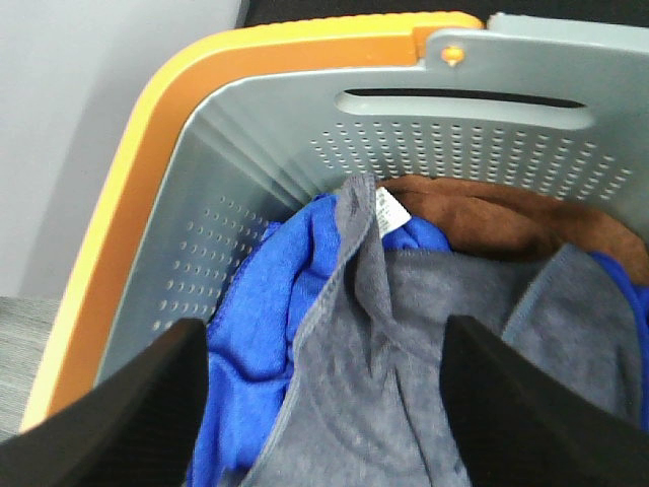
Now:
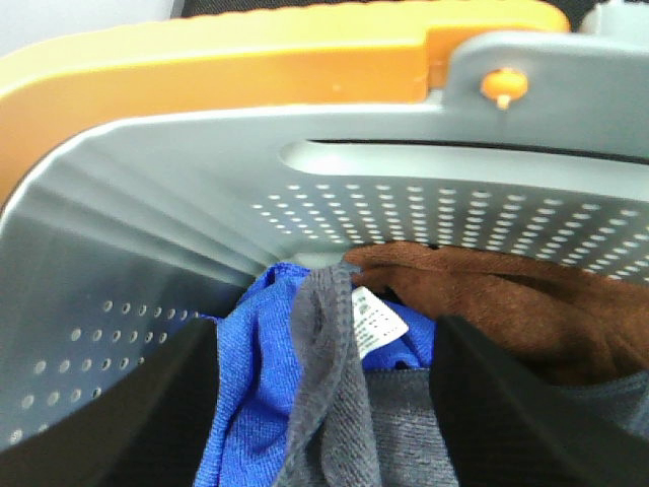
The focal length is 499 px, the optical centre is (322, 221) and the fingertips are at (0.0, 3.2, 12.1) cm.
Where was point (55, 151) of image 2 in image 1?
[211, 94]
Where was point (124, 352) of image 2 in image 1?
[227, 234]
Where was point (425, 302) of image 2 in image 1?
[426, 214]
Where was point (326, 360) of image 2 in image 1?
[358, 227]
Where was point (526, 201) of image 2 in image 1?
[484, 132]
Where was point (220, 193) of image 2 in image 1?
[293, 130]
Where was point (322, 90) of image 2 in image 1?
[360, 58]
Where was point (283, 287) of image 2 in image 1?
[328, 200]
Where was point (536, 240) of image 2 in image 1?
[500, 168]
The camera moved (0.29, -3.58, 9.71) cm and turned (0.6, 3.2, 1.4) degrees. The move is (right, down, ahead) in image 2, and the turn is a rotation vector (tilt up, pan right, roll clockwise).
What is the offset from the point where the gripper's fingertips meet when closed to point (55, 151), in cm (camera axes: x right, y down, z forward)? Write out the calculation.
Same point in image 1: (211, 94)
Lens distortion: small
Without the rotation = (211, 94) rotated by (-0.6, -3.2, -1.4) degrees = (179, 101)
Disparity in x = 179 - 55 = 124 px
Pixels from centre = 179 - 322 = -143 px
Depth = (focal length * move right - pixels from centre * move ahead) / disparity = (499 * 0.29 - (-143) * 9.71) / 124 = (144.71 - (-1388.53)) / 124 = 1533.24 / 124 = 12.4 cm
Right of the camera = (x - centre x) * depth / focal length = (55 - 322) * 12.4 / 499 = -6.6 cm
Down from the camera = (y - centre y) * depth / focal length = (151 - 221) * 12.4 / 499 = -1.7 cm
From the fingertips = (right, down, depth) - fingertips = (-6.6, -1.7, 12.4) - (0.0, 3.2, 12.1) = (-6.6, -4.9, 0.3) cm
If I closed now, would that point be between the fingertips? no
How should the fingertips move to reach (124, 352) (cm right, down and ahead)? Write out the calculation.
Same point in image 1: (227, 234)
Lens distortion: small
Without the rotation = (227, 234) rotated by (-0.6, -3.2, -1.4) degrees = (198, 242)
Disparity in y = 242 - 352 = -110 px
Pixels from centre = 242 - 221 = 21 px
Depth = (focal length * move down - pixels from centre * move ahead) / disparity = (499 * (-3.58) - 21 * 9.71) / (-110) = (-1786.42 - 203.91) / (-110) = -1990.33 / (-110) = 18.1 cm
Right of the camera = (x - centre x) * depth / focal length = (124 - 322) * 18.1 / 499 = -7.2 cm
Down from the camera = (y - centre y) * depth / focal length = (352 - 221) * 18.1 / 499 = 4.8 cm
From the fingertips = (right, down, depth) - fingertips = (-7.2, 4.8, 18.1) - (0.0, 3.2, 12.1) = (-7.2, 1.6, 6.0) cm
If I closed now, would that point be between the fingertips? no
